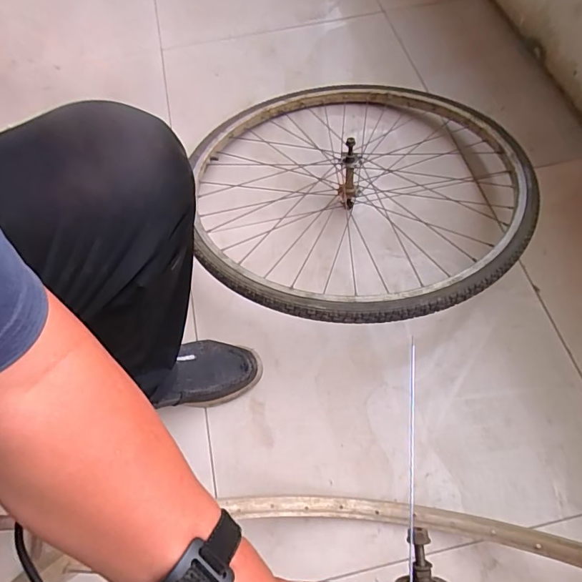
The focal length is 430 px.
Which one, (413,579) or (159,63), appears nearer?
(413,579)

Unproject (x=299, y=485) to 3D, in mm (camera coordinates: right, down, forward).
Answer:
(12, 284, 622)

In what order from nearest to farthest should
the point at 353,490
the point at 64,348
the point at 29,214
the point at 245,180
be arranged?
the point at 64,348 → the point at 29,214 → the point at 353,490 → the point at 245,180

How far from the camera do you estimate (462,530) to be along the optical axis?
55.7 cm

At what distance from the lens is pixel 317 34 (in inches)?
40.60

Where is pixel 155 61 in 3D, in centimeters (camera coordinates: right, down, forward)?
(-36.6, -62.0, 115.3)

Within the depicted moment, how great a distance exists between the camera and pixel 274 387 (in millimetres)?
692

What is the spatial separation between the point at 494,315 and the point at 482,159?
27.2 centimetres

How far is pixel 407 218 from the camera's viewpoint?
0.756 m

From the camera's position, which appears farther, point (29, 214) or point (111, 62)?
point (111, 62)

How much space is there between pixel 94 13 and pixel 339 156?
101.4 centimetres

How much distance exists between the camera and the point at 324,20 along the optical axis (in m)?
1.051

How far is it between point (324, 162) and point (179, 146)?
429mm

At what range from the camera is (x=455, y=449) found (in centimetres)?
63.4

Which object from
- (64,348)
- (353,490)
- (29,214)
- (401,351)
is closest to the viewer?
(64,348)

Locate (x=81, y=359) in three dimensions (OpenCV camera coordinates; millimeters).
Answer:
(-122, 40, 249)

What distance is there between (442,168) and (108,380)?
0.685 m

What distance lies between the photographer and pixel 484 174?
73.8 cm

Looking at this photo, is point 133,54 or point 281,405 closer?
point 281,405

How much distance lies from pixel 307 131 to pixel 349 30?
33.9cm

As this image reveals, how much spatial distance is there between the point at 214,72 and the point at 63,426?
41.01 inches

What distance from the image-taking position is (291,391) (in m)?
0.688

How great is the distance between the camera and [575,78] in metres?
0.830
